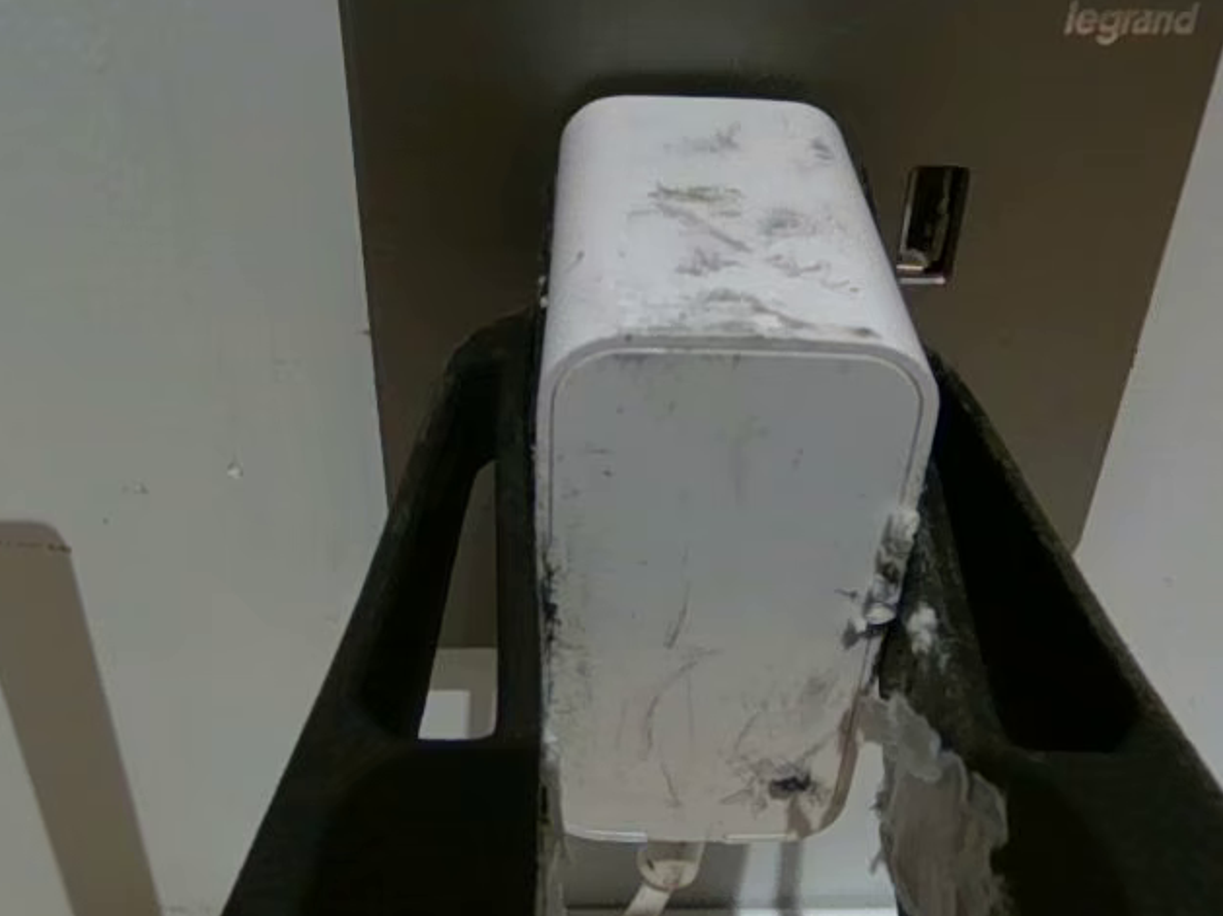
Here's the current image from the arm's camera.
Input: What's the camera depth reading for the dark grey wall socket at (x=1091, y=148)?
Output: The dark grey wall socket at (x=1091, y=148) is at a depth of 13.5 centimeters.
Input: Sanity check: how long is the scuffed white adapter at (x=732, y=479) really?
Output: The physical length of the scuffed white adapter at (x=732, y=479) comes to roughly 7.3 centimeters.
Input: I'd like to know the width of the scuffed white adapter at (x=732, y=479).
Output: A grasp on the scuffed white adapter at (x=732, y=479) requires a jaw opening of about 3.1 centimeters.
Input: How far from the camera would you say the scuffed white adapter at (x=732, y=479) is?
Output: The camera is separated from the scuffed white adapter at (x=732, y=479) by 10.1 centimeters.
